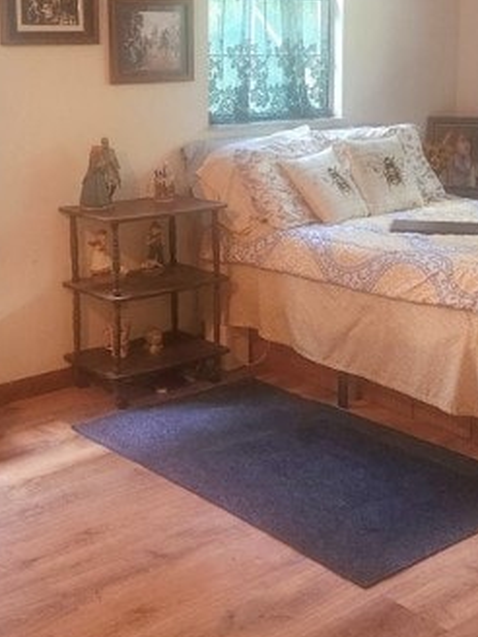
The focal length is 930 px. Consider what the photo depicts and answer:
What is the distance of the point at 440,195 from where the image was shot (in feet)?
16.1

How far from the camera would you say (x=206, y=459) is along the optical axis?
3576mm

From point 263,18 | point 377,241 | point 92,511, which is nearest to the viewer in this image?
point 92,511

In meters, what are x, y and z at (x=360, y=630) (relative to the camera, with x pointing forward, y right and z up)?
(2.59, 0.32, -0.80)

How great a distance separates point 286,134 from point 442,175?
1.48 meters

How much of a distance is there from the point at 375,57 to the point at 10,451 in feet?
9.96

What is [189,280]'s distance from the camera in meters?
4.25

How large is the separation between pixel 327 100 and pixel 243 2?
809 millimetres

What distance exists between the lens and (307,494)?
3298mm

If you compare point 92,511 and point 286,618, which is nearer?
point 286,618

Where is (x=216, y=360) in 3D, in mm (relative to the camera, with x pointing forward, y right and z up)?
(4431, -102, -181)

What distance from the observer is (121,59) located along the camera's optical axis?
163 inches

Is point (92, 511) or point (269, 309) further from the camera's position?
point (269, 309)

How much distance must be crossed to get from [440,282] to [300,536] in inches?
42.6

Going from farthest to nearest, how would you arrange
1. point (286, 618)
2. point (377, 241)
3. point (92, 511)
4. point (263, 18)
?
point (263, 18)
point (377, 241)
point (92, 511)
point (286, 618)

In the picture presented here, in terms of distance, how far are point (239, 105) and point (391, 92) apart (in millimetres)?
1159

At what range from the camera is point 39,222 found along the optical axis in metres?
4.09

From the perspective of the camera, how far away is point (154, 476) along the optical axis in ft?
11.3

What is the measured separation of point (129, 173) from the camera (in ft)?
14.3

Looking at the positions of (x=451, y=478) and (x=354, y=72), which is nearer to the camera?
(x=451, y=478)

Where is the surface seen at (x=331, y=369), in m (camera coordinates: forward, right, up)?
(4.22, 0.41, -0.22)

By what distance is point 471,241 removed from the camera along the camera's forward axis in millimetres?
3807

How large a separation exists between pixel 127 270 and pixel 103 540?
1596 millimetres
